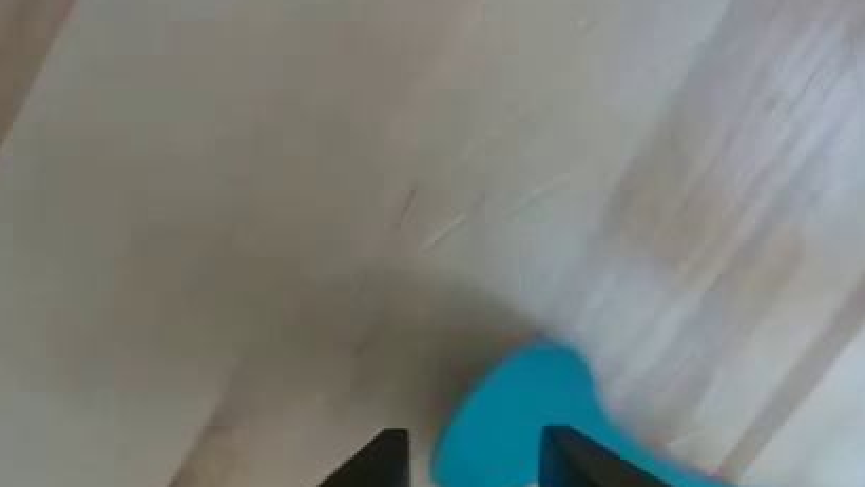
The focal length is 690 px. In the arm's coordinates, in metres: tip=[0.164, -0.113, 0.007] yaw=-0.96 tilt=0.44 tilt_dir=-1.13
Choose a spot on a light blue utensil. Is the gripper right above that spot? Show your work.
Light blue utensil: at (536, 393)
Going straight down, the gripper lands at: (419, 390)
Offset right in the picture ≈ 0.026 m
Offset up in the picture ≈ -0.006 m
Picture right, in the arm's axes = (cos(yaw), sin(yaw)) = (cos(-0.96), sin(-0.96)) = (0.574, -0.819)
Picture up, in the arm's axes = (-sin(yaw), cos(yaw)) = (0.819, 0.574)
Move = offset right · picture right + offset up · picture up = 0.026 · (0.574, -0.819) + (-0.006) · (0.819, 0.574) = (0.010, -0.025) m
Target = tip + move = (0.164, -0.113) + (0.010, -0.025) = (0.174, -0.138) m
Length of the move = √(0.010² + (-0.025)²) = 0.027 m
Lined up (within 0.02 m)? 0.027 ≥ 0.02, so no
